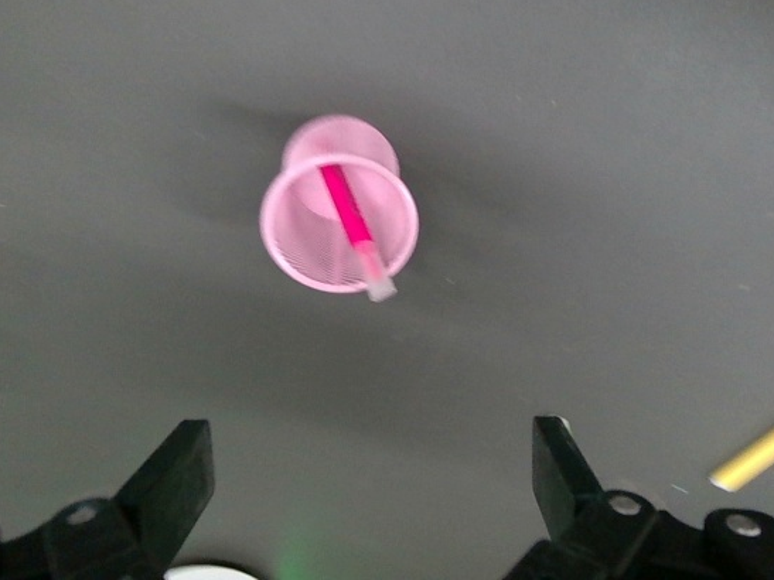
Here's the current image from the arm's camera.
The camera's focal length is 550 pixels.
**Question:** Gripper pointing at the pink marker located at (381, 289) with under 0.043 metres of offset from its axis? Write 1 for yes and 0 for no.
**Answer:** 1

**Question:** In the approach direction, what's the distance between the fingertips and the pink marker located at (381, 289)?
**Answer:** 17.3 centimetres

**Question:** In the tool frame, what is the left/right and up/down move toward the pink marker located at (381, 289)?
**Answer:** 0.7 centimetres to the left; 2.1 centimetres up

